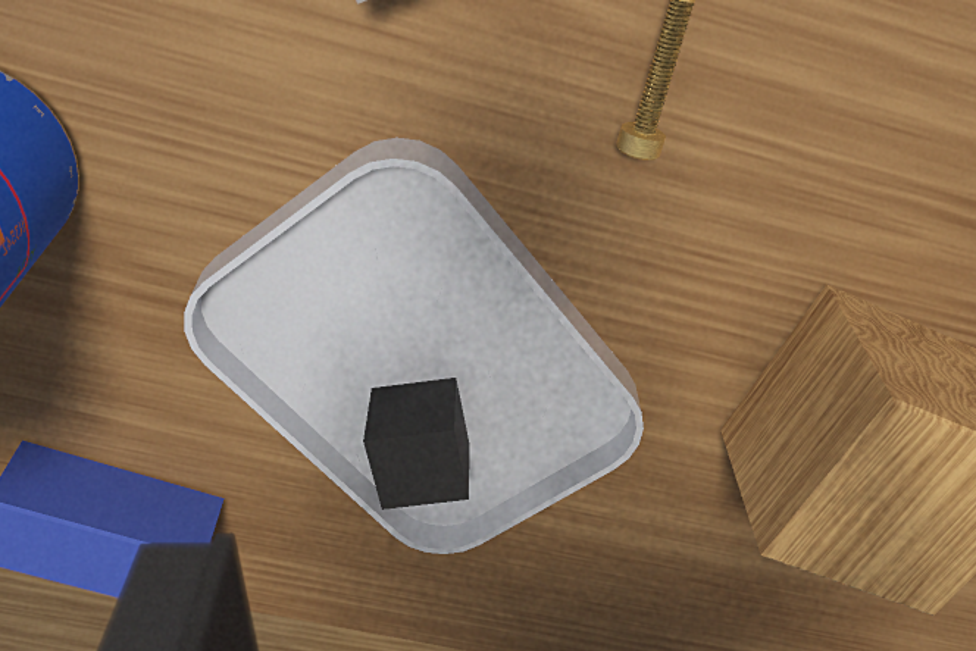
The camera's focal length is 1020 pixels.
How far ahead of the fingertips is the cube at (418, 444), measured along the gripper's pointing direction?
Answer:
15.0 cm
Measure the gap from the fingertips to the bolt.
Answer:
17.3 cm
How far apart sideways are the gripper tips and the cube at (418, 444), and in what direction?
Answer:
4.1 cm left
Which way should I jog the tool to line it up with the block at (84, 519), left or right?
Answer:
left
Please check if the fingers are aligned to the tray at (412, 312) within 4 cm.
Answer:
no
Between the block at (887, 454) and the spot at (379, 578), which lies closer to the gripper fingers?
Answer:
the block at (887, 454)
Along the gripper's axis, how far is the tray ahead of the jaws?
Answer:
17.5 cm
